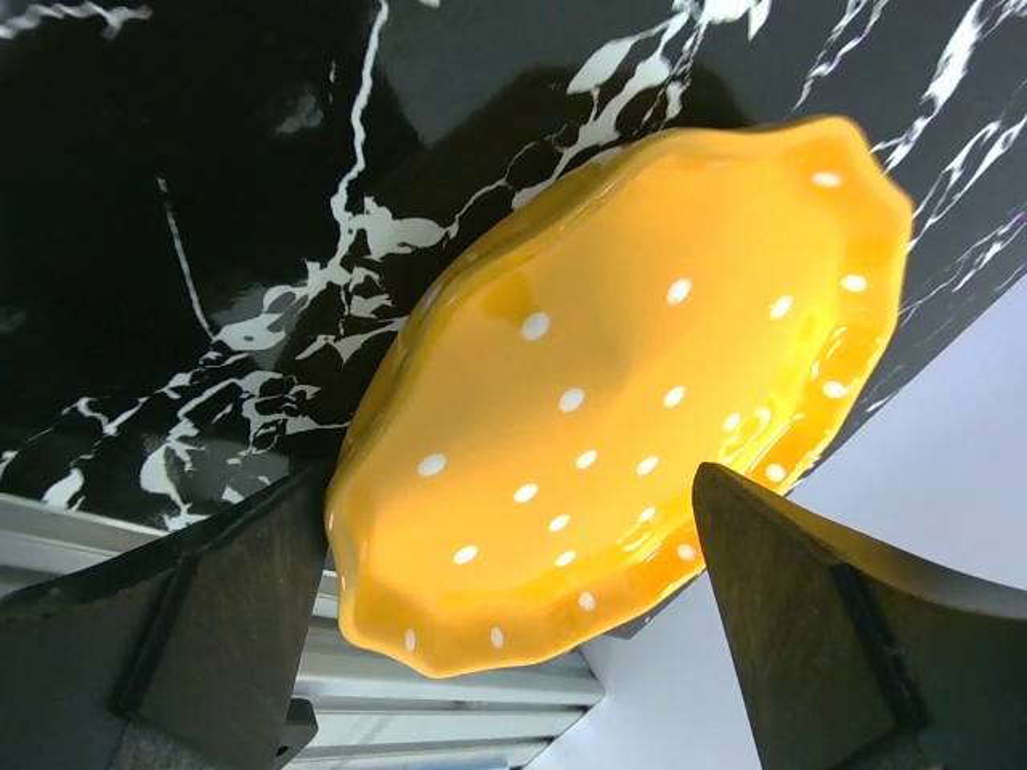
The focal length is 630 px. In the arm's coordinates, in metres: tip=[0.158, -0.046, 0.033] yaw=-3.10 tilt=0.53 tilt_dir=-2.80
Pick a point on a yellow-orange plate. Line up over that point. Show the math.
Yellow-orange plate: pixel (686, 305)
Where the gripper would land: (488, 441)
Error right in the picture ≈ 0.060 m
Error up in the picture ≈ 0.020 m
Picture right, in the arm's axes = (cos(yaw), sin(yaw)) = (cos(-3.10), sin(-3.10)) = (-0.999, -0.042)
Picture up, in the arm's axes = (-sin(yaw), cos(yaw)) = (0.042, -0.999)
Move = error right * picture right + error up * picture up = 0.060 * (-0.999, -0.042) + 0.020 * (0.042, -0.999) = (-0.059, -0.023) m
Target = tip + move = (0.158, -0.046) + (-0.059, -0.023) = (0.099, -0.069) m
Length of the move = sqrt((-0.059)^2 + (-0.023)^2) = 0.063 m
Already lined up (within 0.02 m)? 0.063 >= 0.02, so no
